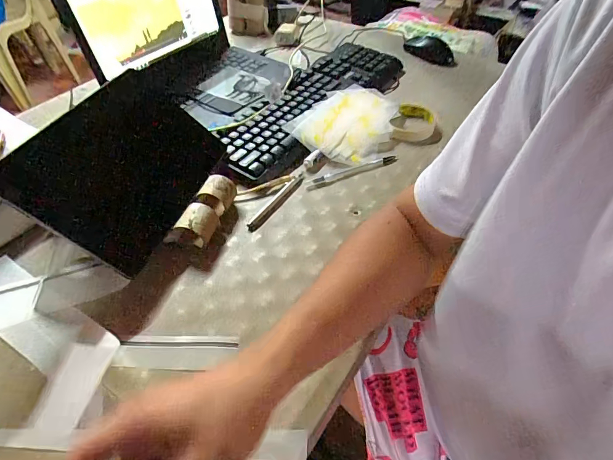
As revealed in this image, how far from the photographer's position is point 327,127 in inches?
24.17

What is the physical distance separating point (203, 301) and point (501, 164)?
1.052 ft

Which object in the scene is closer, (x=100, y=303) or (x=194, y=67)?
(x=100, y=303)

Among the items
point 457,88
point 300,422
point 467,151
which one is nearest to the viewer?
point 467,151

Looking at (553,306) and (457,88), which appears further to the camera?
(457,88)

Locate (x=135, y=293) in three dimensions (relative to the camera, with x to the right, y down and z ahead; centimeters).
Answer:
(-19.2, 7.1, 42.8)

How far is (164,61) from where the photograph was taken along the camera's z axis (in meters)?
0.745

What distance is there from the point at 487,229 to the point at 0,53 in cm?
279.9

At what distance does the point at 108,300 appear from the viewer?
41.8 cm

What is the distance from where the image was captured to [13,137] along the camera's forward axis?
505 mm

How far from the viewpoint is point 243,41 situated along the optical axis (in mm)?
919

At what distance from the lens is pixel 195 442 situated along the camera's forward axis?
21.3 cm

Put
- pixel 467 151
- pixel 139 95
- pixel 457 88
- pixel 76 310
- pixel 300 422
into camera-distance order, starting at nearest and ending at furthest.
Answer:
pixel 467 151 < pixel 300 422 < pixel 76 310 < pixel 139 95 < pixel 457 88

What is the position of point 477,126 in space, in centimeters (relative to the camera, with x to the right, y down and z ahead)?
(13.1, -7.9, 29.2)

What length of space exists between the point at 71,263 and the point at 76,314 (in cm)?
7.8

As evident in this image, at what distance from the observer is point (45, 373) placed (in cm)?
36.5

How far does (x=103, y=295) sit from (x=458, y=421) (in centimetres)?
39.2

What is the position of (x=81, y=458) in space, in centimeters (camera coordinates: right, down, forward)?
(-12.4, 12.6, 21.0)

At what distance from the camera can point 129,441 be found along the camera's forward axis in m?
0.215

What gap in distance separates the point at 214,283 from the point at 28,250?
233 millimetres

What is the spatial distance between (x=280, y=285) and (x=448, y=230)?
0.198m

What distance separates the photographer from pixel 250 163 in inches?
22.19

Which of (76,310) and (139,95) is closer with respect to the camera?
(76,310)
